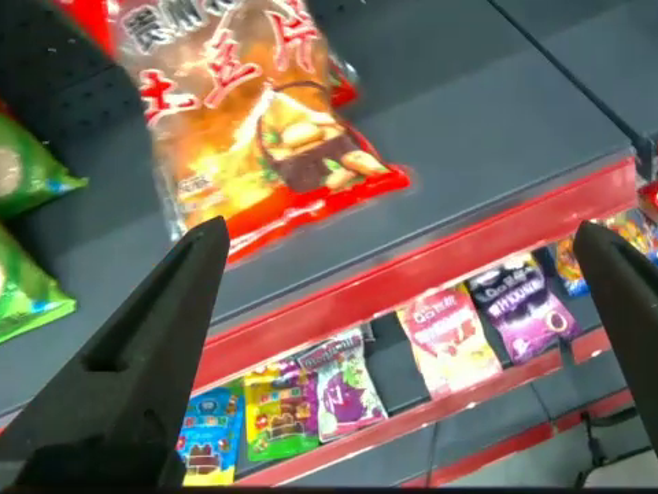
Which one is deeper in the image, pixel (74, 92) or pixel (595, 131)?
Answer: pixel (74, 92)
From the camera, how far is pixel (554, 104) (mm)? Just the number.
Answer: 343
How far back from the lens is pixel (573, 168) (mm)? Just the number.
Answer: 309
Measure pixel (229, 147) to pixel (573, 168), straight line. Use mm. Just the number.
Answer: 243
how far apart pixel (74, 92) and pixel (542, 162)
Use mm. Just the number.
Answer: 452
